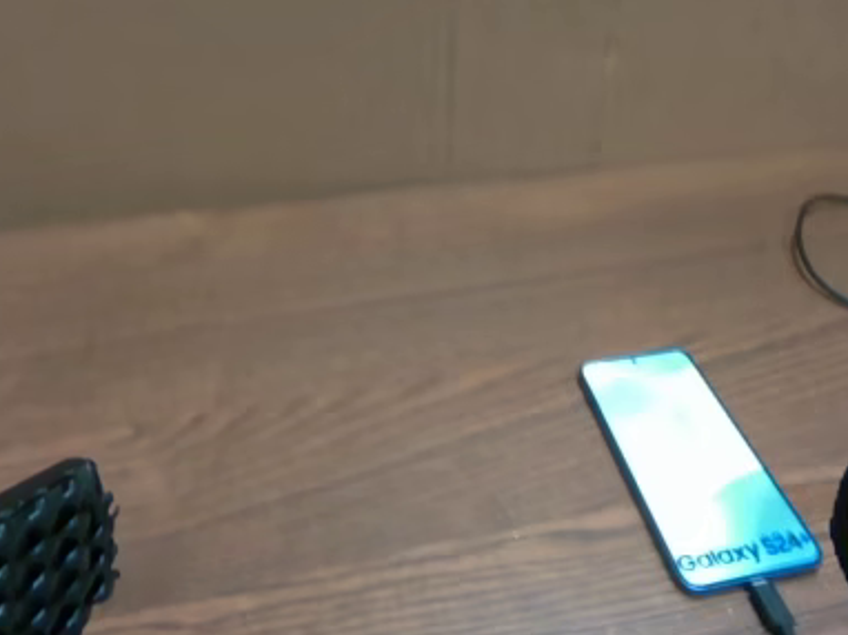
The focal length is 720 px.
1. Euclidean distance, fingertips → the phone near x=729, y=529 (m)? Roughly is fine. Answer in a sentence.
The separation between the fingertips and the phone near x=729, y=529 measures 0.32 meters.
